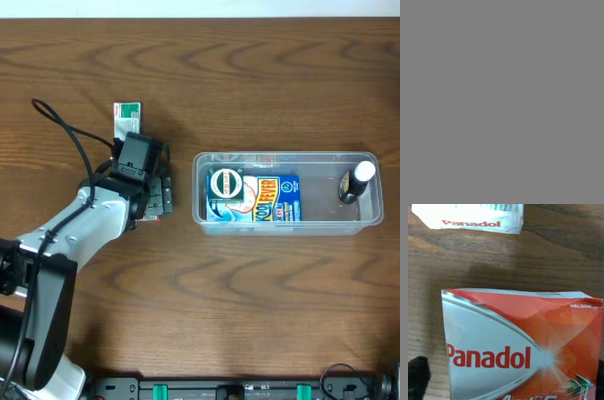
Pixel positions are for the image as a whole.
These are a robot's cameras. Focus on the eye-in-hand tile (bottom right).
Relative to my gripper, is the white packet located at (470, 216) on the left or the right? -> Left
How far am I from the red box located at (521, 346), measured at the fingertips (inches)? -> Approx. 1.2 in
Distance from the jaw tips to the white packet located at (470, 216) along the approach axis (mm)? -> Approx. 17 mm
